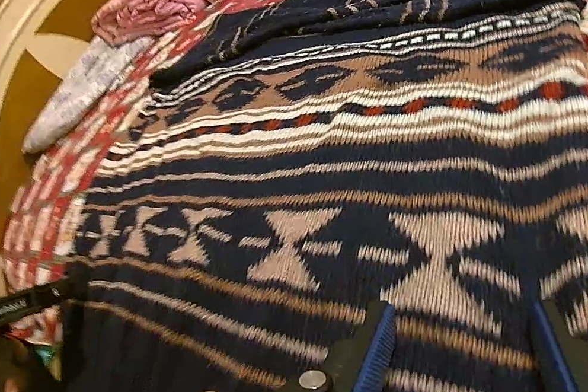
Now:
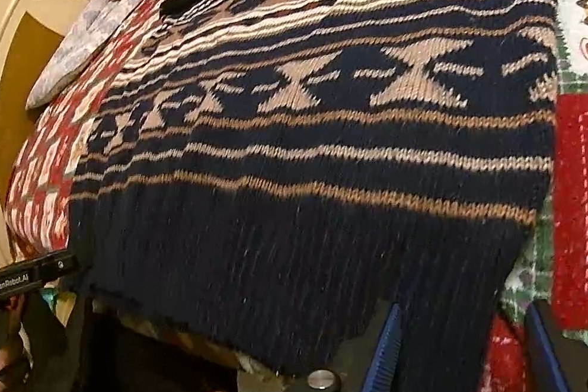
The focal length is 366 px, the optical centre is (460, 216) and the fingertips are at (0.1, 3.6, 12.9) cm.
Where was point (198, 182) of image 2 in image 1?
[191, 349]
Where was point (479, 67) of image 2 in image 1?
[515, 279]
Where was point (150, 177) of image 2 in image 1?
[138, 316]
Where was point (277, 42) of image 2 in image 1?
[266, 171]
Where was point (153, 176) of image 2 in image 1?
[141, 316]
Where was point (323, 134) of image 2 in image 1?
[327, 334]
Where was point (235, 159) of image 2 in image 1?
[228, 333]
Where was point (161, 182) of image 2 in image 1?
[150, 330]
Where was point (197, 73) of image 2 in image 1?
[180, 192]
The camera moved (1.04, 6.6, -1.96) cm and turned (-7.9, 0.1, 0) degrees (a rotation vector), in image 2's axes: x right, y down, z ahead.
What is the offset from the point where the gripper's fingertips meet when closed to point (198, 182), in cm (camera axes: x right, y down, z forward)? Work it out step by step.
Same point in image 1: (191, 349)
Lens distortion: too large to triangulate
Depth by eye ≈ 15.9 cm
Right of the camera ≈ -14.1 cm
Down from the camera ≈ -1.8 cm
Offset = (right, down, depth) - fingertips = (-14.1, -1.8, 15.9) - (0.1, 3.6, 12.9) = (-14.2, -5.4, 3.0) cm
If I closed now, would that point be between the fingertips? no
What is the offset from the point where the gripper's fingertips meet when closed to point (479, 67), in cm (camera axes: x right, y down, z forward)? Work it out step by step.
Same point in image 1: (515, 279)
Lens distortion: small
Without the rotation = (515, 279) rotated by (7.9, -0.1, 0) degrees = (514, 228)
Disparity in y = 228 - 67 = 161 px
Pixels from centre = 228 - 216 = 12 px
Depth = (focal length · move down - pixels from centre · move ahead) / disparity = (366 · 6.6 - 12 · (-1.96)) / 161 = (2415.6 - (-23.52)) / 161 = 2439.12 / 161 = 15.1 cm
Right of the camera ≈ 0.9 cm
Down from the camera ≈ -6.5 cm
Offset = (right, down, depth) - fingertips = (0.9, -6.5, 15.1) - (0.1, 3.6, 12.9) = (0.8, -10.1, 2.2) cm
If I closed now, would that point be between the fingertips? no
